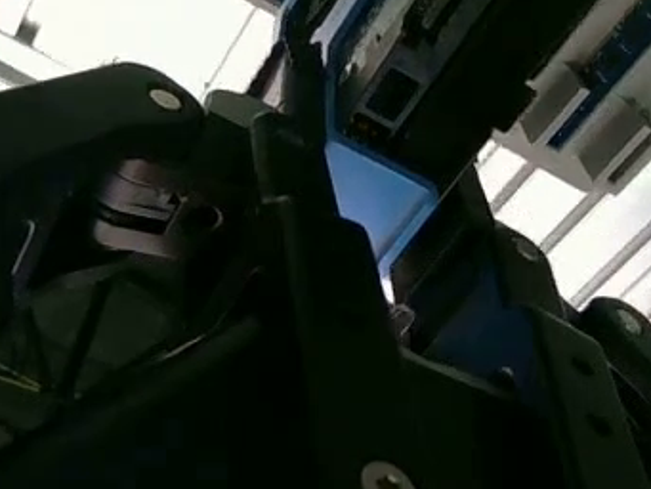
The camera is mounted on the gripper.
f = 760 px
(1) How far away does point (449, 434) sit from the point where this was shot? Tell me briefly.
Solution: Approximately 8 cm.
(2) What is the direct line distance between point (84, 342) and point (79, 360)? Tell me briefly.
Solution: Looks like 4 cm.
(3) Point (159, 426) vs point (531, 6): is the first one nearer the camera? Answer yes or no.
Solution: Yes
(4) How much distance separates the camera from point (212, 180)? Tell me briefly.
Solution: Roughly 11 cm from the viewpoint.
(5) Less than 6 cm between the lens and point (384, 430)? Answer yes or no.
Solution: No
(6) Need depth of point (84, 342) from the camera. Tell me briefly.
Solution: Roughly 133 cm.
